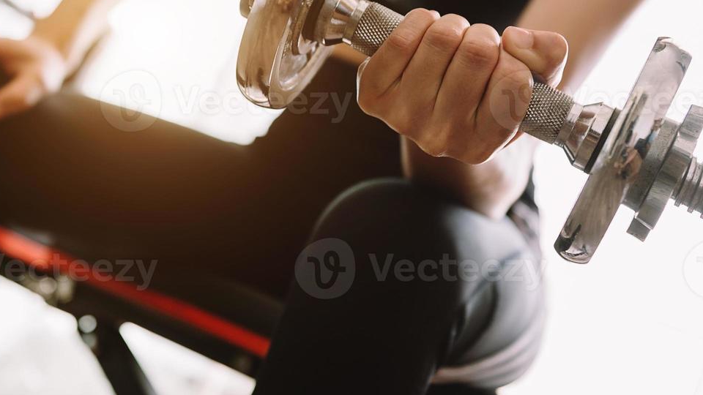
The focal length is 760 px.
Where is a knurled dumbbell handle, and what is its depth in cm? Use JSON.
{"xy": [540, 102], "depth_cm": 38.8}
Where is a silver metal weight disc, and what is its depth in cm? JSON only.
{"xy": [623, 151], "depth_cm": 36.0}
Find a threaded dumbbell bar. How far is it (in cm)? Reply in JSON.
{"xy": [540, 113], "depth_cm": 38.8}
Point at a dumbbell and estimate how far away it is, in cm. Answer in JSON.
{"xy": [587, 134], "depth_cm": 37.5}
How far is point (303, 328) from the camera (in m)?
0.43
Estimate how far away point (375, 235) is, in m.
0.46
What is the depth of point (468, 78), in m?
0.39
